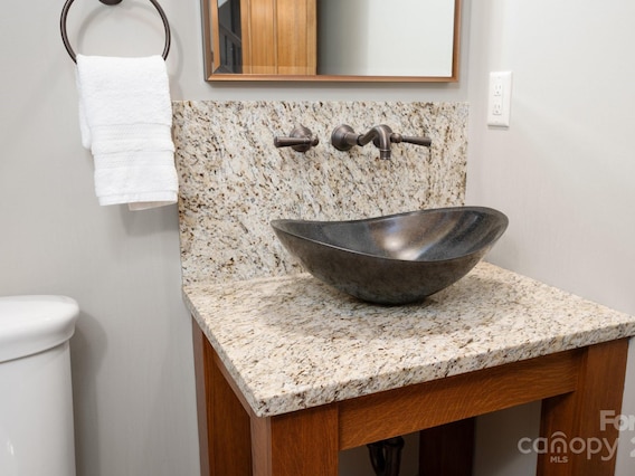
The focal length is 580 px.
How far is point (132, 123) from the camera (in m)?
1.103
